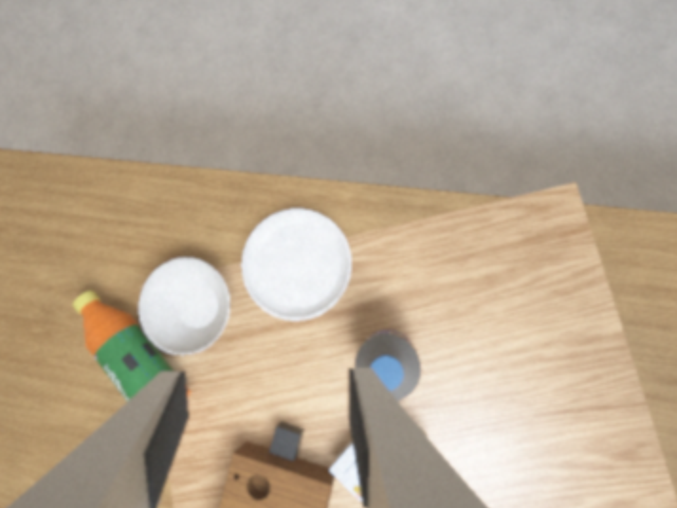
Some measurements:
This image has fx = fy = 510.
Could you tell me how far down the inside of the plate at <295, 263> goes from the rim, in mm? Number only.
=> 15
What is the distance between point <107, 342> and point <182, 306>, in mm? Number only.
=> 100
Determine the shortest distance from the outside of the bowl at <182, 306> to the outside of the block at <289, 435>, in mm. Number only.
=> 119
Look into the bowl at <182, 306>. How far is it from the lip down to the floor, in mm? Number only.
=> 43
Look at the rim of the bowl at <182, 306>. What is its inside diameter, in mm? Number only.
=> 111
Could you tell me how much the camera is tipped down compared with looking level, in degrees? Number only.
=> 82
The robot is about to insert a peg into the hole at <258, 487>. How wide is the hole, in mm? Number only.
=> 27
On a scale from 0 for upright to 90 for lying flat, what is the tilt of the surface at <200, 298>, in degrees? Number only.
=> 89
